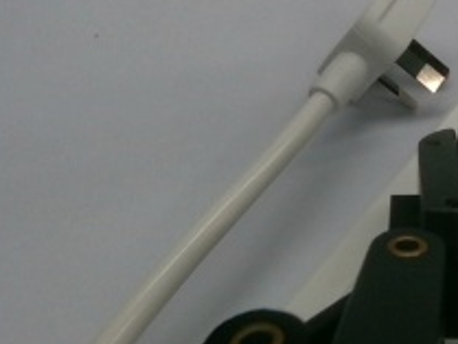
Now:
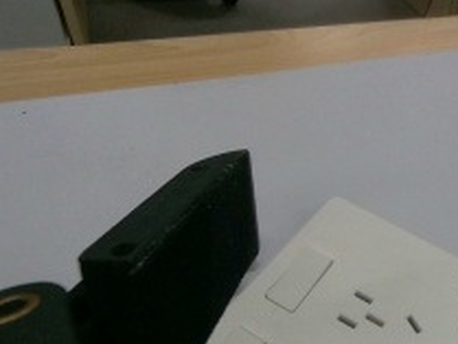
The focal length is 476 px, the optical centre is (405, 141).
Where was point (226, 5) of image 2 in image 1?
out of view
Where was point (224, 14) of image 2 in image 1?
out of view
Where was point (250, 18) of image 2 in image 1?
out of view
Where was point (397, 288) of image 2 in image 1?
out of view
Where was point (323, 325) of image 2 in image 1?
out of view
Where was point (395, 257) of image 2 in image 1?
out of view
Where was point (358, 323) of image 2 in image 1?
out of view
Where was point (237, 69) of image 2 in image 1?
out of view
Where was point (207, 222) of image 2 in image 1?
on the gripper
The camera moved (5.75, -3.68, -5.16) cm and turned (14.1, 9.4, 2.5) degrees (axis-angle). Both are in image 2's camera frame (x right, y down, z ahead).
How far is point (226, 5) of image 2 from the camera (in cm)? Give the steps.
Match in image 1: out of view, so can't triangulate
Estimated depth ≈ 167.2 cm
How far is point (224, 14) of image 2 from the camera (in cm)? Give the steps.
Match in image 1: out of view, so can't triangulate
Estimated depth ≈ 162.4 cm
